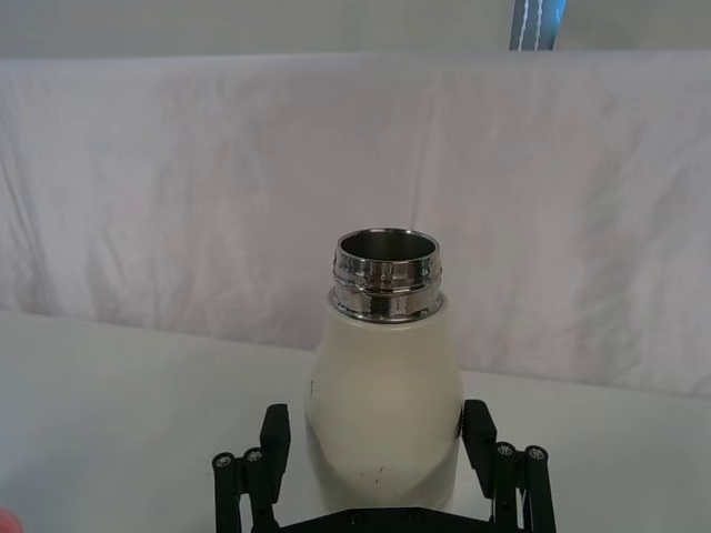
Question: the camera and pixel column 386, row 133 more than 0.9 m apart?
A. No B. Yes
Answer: A

